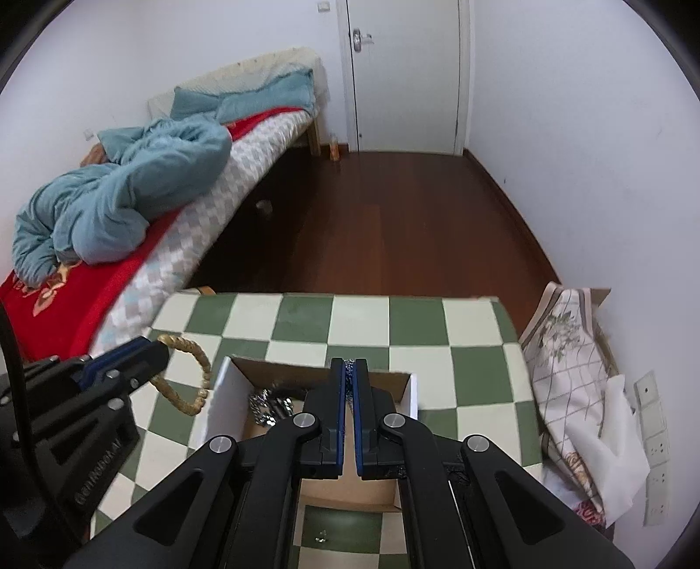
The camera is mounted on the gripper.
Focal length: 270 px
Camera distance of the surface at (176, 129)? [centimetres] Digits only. 65
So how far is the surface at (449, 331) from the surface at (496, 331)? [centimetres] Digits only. 7
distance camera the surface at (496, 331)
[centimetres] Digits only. 32
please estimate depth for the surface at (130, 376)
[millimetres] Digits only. 100
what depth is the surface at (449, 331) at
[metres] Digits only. 0.33
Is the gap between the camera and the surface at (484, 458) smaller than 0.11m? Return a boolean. True
